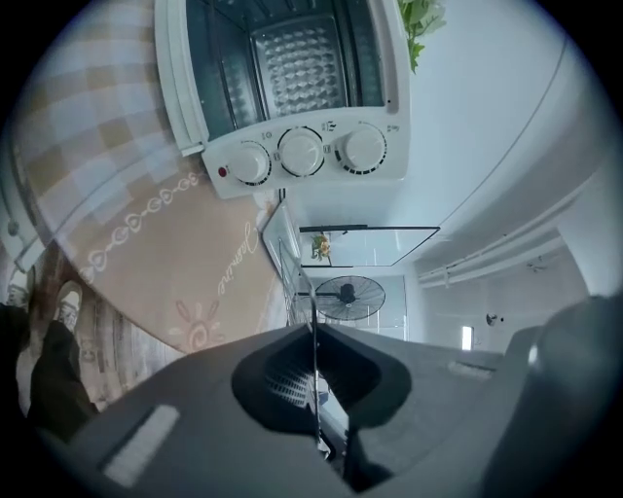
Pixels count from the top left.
<question>Please tell me the depth of the surface at (276, 294) as seen from the camera.</question>
<answer>About 431 millimetres.</answer>
<question>how far is it the surface at (352, 220) to the surface at (244, 180)</question>
<answer>About 1399 millimetres.</answer>
<question>how far behind the surface at (202, 195), depth-wise, is the surface at (409, 200)?</question>
<answer>About 897 millimetres.</answer>
<question>How far back from the lens is the surface at (244, 180)?</question>
<answer>About 149 millimetres.</answer>
<question>distance the surface at (202, 195) and the surface at (409, 200)</question>
<answer>About 1369 millimetres.</answer>
<question>What's the depth to the surface at (440, 294)?</question>
<answer>About 2520 millimetres.</answer>
<question>How far would I have to move to get from the surface at (308, 201) to the surface at (440, 294) in a straight line?</question>
<answer>About 3382 millimetres.</answer>
<question>Looking at this photo, is the surface at (352, 220) or the surface at (308, 201) farther from where the picture was taken?</question>
<answer>The surface at (352, 220).</answer>
